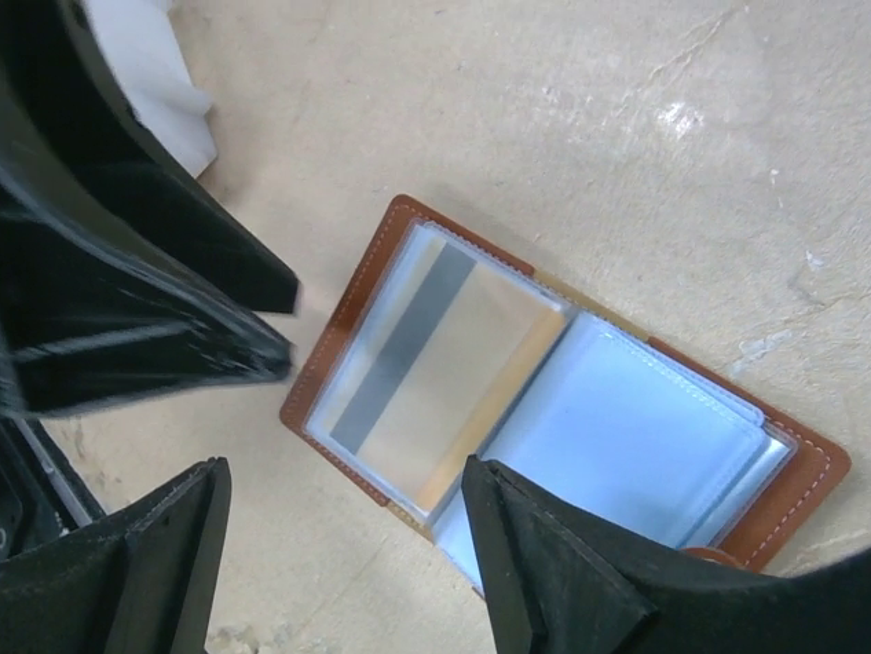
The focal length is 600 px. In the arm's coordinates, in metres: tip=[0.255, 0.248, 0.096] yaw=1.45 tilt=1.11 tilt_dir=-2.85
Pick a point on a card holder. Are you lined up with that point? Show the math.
Card holder: at (747, 489)
Where the gripper would land if lowered straight down: (498, 439)
Error right in the image: about 0.076 m
Error up in the image: about -0.013 m
Image right, in the arm's axes = (cos(yaw), sin(yaw)) = (cos(1.45), sin(1.45)) = (0.121, 0.993)
Image up, in the arm's axes = (-sin(yaw), cos(yaw)) = (-0.993, 0.121)
Move = error right * image right + error up * image up = 0.076 * (0.121, 0.993) + (-0.013) * (-0.993, 0.121) = (0.022, 0.074) m
Target = tip + move = (0.255, 0.248) + (0.022, 0.074) = (0.277, 0.322) m
Length of the move = sqrt(0.022^2 + 0.074^2) = 0.077 m
Lined up (within 0.02 m)? 0.077 >= 0.02, so no
